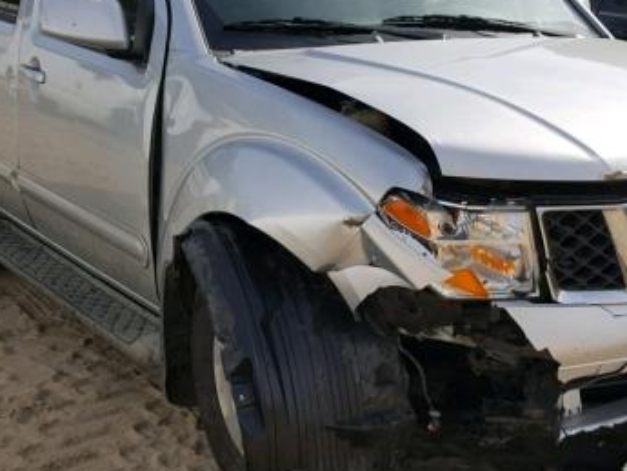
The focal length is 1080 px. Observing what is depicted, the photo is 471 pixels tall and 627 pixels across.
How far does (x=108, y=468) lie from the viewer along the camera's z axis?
139 inches

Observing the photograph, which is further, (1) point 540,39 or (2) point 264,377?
(1) point 540,39

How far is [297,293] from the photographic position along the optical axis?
2.73m

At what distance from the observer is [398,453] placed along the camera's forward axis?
2.68 meters

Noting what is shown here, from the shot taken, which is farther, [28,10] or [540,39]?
[28,10]

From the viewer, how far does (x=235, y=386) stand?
2.68 m

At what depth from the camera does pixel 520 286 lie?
2458 millimetres

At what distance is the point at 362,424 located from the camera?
2611 mm

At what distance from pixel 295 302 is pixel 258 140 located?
1.58ft

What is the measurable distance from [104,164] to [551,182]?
177cm

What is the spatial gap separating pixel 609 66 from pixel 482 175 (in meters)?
1.04

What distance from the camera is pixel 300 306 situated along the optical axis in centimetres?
270

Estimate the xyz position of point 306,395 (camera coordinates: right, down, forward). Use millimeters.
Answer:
(-16, 379, 2601)

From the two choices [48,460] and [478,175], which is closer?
[478,175]

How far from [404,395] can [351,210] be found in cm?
47

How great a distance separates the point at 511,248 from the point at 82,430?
192cm

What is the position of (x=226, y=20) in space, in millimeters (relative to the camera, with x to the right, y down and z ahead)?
(-269, -664, 3362)

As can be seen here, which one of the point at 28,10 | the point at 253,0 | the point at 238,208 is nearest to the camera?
the point at 238,208

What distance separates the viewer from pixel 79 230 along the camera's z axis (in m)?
4.06

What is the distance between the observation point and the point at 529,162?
8.04 ft

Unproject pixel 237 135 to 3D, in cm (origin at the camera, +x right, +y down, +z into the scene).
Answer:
(-21, -28, 301)

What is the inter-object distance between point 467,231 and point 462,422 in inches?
20.1

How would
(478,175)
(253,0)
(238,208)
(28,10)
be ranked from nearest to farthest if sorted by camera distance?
(478,175) → (238,208) → (253,0) → (28,10)
